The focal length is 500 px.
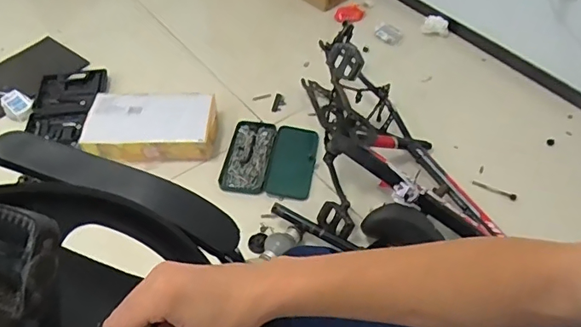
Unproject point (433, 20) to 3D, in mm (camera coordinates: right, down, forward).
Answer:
(504, -507, 1749)

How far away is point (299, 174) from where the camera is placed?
4.392 ft

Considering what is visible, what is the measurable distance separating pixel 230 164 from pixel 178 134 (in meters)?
0.190

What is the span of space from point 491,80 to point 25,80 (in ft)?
4.914

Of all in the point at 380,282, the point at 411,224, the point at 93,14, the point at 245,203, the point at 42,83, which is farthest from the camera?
the point at 93,14

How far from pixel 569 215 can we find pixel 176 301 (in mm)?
1241

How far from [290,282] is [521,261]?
0.566 ft

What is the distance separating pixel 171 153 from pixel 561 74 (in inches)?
46.41

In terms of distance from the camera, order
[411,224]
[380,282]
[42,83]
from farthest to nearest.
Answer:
[42,83] → [411,224] → [380,282]

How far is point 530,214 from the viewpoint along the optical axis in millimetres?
1289

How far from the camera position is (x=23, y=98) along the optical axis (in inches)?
59.72

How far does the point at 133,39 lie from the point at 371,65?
2.728 ft

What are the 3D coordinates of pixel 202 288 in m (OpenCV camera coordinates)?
(-0.064, 0.090, 0.358)

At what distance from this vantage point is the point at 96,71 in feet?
5.138

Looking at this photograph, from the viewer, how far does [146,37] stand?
1.721 meters

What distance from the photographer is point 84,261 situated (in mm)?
678

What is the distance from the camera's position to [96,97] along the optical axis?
57.31 inches

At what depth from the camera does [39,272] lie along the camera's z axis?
0.336 metres

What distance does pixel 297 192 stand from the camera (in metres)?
1.300

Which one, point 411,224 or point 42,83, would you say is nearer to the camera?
point 411,224

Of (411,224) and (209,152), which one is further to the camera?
(209,152)

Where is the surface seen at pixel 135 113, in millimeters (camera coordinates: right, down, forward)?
(-443, -142, 1411)

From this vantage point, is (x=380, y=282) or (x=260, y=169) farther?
(x=260, y=169)
